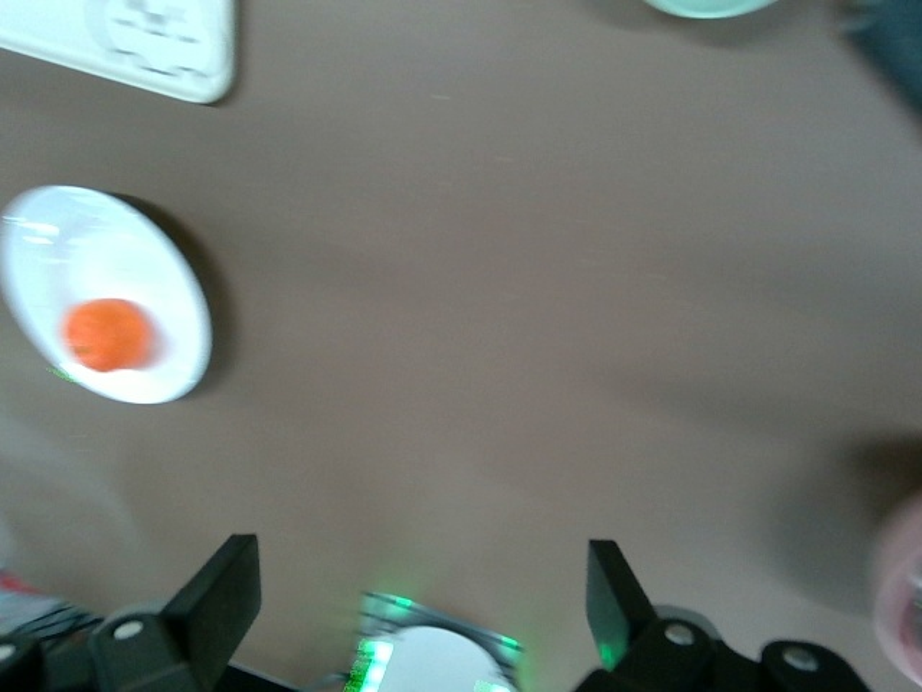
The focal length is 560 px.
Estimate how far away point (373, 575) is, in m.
0.664
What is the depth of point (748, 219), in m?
0.407
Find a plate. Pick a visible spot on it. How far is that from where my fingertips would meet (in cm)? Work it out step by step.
Where the fingertips would meet: pixel (428, 551), depth ≈ 16.4 cm
Plate: pixel (75, 244), depth ≈ 54.6 cm
Forward = object depth - fingertip depth = 54.6 - 16.4 = 38.2 cm
Right of the fingertips ≈ -37.4 cm
Down from the fingertips ≈ -16.3 cm
Distance = √(forward² + right² + down²) = √(38.2² + (-37.4)² + (-16.3)²) = 55.9 cm
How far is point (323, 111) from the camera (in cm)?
44.7
